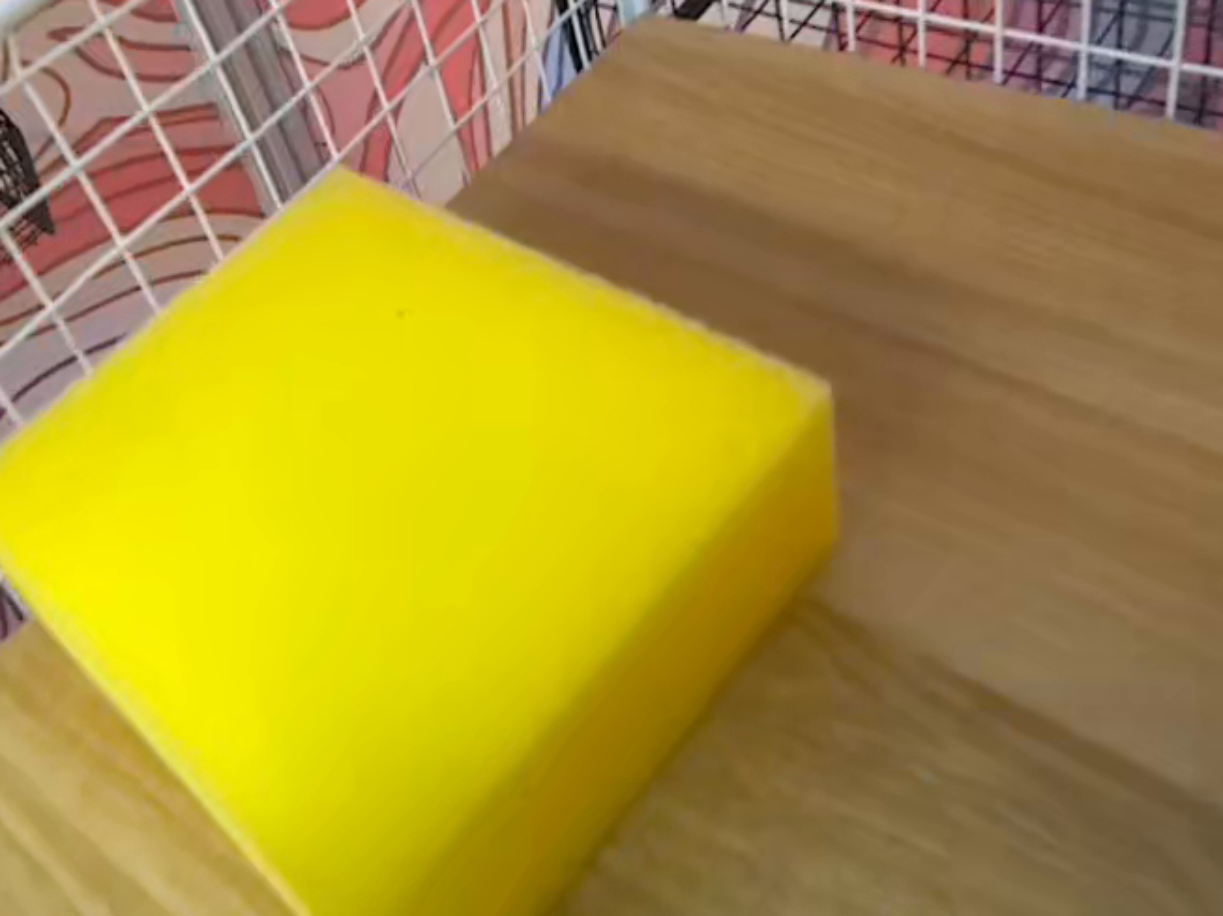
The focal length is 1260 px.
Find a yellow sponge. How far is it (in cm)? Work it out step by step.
Pixel: (412, 527)
Endpoints: (183, 778), (693, 325)
Size in pixels = sqrt((693 - 183)^2 + (778 - 325)^2) = 682 px
Real size: about 7.1 cm
Distance from the camera = focal length * real size / size in pixels = 1260 * 7.1 / 682 = 13.1 cm
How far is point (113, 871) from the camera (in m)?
0.147
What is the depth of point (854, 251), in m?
0.187
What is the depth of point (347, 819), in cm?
11.5
